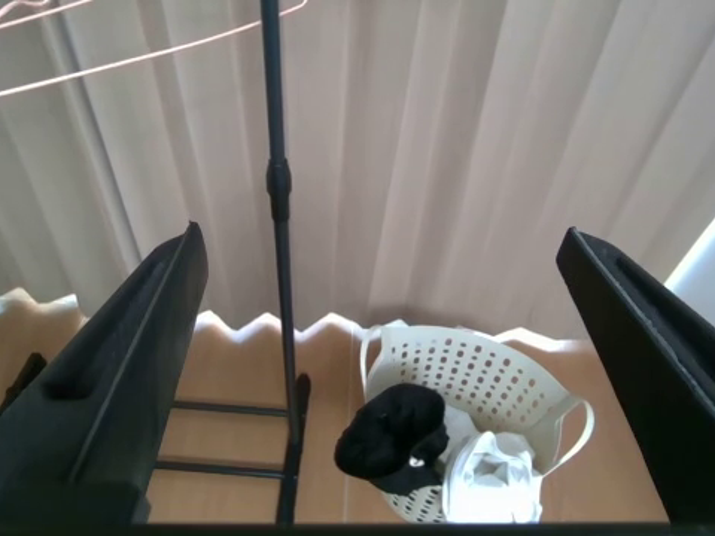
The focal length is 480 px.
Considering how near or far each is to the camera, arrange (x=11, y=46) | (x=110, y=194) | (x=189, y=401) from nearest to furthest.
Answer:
(x=11, y=46), (x=110, y=194), (x=189, y=401)

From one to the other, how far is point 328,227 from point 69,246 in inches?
26.63

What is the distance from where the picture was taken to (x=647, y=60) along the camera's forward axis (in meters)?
0.893

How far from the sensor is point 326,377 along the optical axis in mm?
1394

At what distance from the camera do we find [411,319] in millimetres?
1456

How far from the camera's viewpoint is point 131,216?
1.147 m

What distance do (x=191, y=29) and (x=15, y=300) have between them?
107.3cm

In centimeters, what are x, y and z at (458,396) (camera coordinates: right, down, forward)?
(26.5, 33.8, 127.7)

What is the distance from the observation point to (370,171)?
3.606ft

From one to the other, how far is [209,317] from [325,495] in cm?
65.1

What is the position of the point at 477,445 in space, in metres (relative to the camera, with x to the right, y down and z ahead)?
(0.224, 0.332, 0.903)

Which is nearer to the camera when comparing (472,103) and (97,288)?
(472,103)

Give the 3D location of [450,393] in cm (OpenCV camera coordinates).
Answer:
(24.7, 33.1, 128.0)

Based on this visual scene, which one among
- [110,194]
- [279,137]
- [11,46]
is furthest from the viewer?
[110,194]

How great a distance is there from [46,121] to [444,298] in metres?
1.062

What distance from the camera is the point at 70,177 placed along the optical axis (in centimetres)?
112.9

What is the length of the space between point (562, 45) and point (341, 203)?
1.886 feet

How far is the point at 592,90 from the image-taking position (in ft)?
3.069

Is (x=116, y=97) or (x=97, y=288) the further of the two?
(x=97, y=288)

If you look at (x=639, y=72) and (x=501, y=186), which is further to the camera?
(x=501, y=186)

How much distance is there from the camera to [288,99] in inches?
38.33

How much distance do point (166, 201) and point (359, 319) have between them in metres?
0.631

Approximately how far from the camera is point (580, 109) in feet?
3.164
